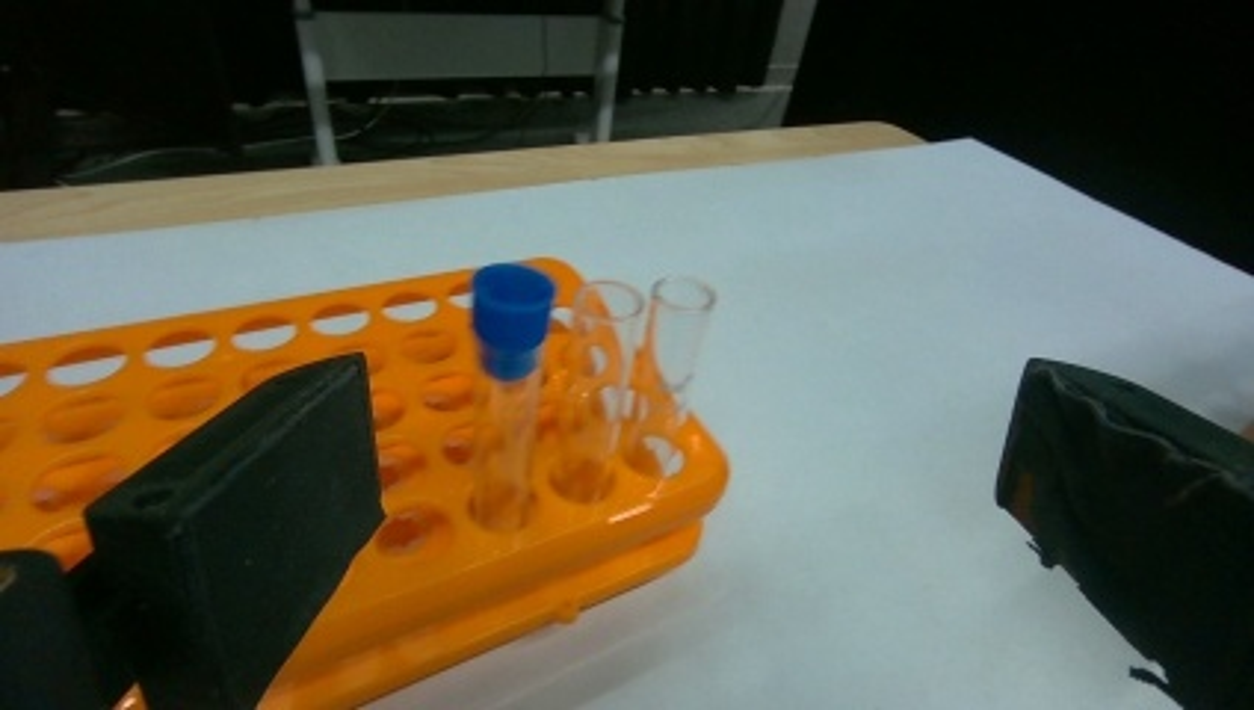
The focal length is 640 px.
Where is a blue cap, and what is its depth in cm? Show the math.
Position in the image: (510, 303)
Opposite edges: (514, 264), (514, 377)
Span in pixels = 377 − 264 = 113 px
Physical span ≈ 2.2 cm
Depth = focal length × physical span ÷ span in pixels = 640 × 2.2 ÷ 113 = 12.5 cm
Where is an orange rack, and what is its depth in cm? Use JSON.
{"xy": [451, 587], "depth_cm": 14.8}
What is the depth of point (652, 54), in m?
2.284
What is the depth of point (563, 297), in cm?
23.7
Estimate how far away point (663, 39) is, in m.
2.271
